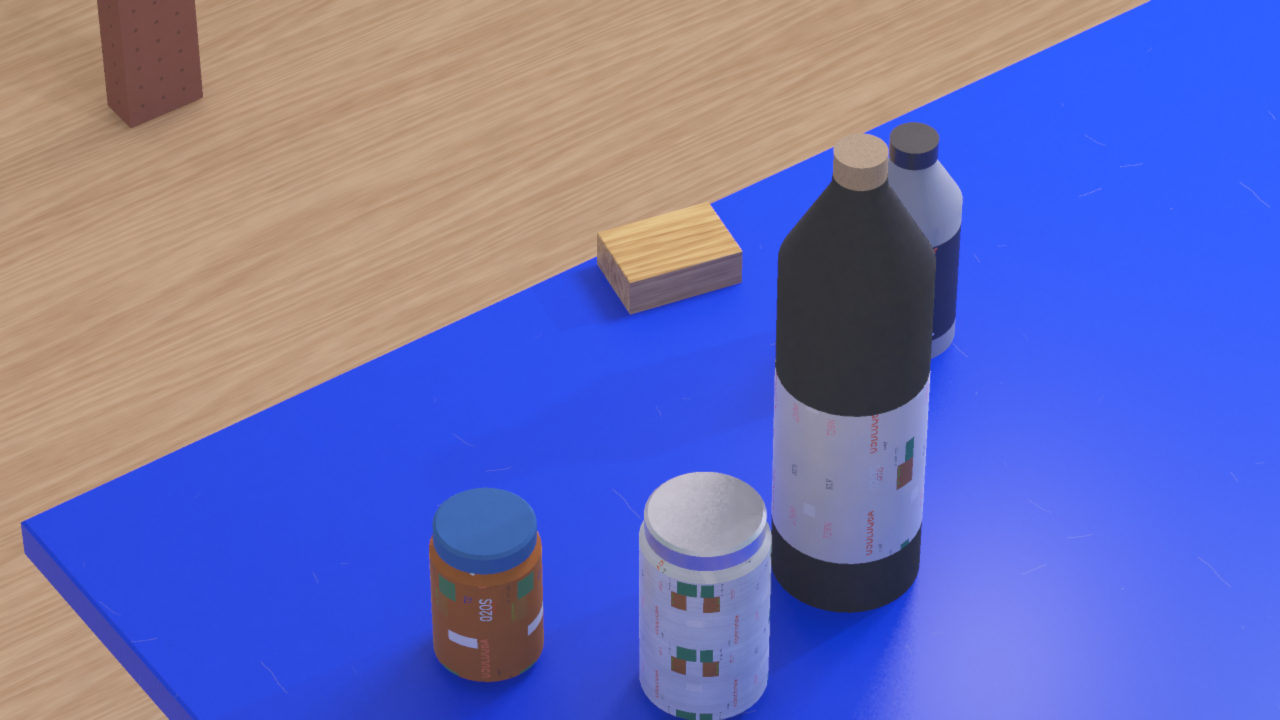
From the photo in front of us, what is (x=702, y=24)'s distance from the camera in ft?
13.537

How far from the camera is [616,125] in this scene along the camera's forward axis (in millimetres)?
4018

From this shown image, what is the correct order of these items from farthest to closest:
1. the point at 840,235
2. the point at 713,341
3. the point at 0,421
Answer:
1. the point at 0,421
2. the point at 713,341
3. the point at 840,235

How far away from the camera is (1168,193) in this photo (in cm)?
291.6

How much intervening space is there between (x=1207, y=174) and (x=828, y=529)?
1.572 ft

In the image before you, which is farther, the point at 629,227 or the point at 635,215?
the point at 635,215

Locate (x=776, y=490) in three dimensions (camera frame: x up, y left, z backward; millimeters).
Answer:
(-75, -79, -2611)

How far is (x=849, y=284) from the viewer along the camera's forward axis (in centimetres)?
247.5

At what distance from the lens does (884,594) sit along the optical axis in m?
2.632

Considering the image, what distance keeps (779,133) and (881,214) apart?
1.545 metres

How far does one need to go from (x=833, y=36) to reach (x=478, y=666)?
162.8 centimetres

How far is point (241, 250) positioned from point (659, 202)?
36.5 cm

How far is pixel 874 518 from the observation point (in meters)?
2.586

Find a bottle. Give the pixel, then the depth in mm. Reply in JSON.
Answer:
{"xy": [851, 390], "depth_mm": 2517}

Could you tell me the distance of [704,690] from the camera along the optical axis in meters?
2.545

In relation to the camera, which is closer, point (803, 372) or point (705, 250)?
point (803, 372)

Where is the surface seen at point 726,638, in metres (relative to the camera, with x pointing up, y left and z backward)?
(-0.155, -0.048, -2.520)

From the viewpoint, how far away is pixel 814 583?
2.624 metres
